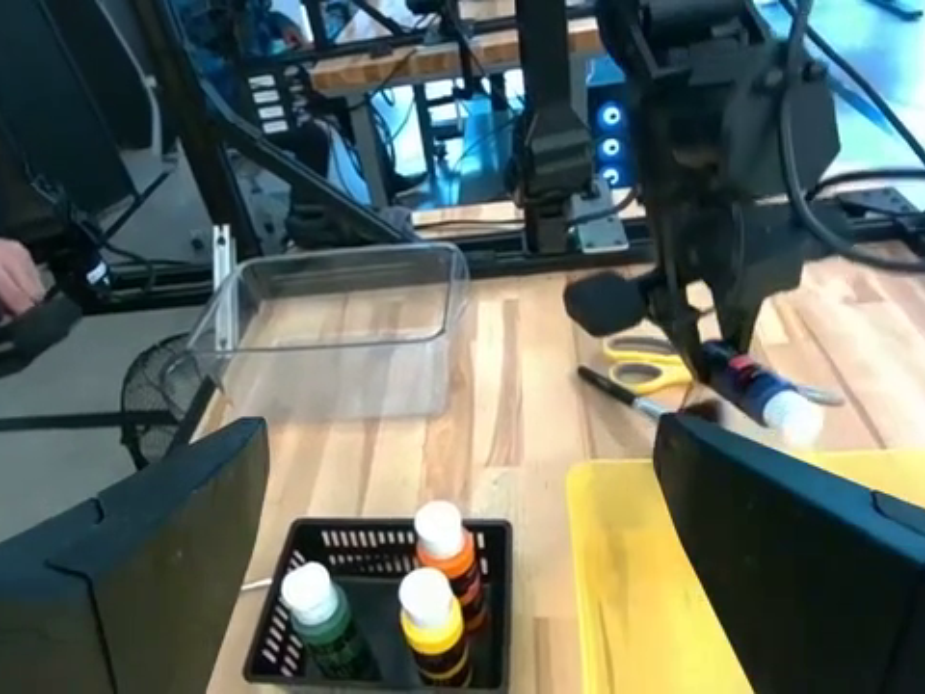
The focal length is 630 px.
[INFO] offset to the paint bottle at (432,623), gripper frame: Left: 4 millimetres / down: 200 millimetres / forward: 163 millimetres.
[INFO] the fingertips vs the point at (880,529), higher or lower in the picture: Higher.
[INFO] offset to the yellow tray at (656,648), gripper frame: Right: 135 millimetres / down: 256 millimetres / forward: 199 millimetres.
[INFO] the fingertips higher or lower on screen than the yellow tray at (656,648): Higher.
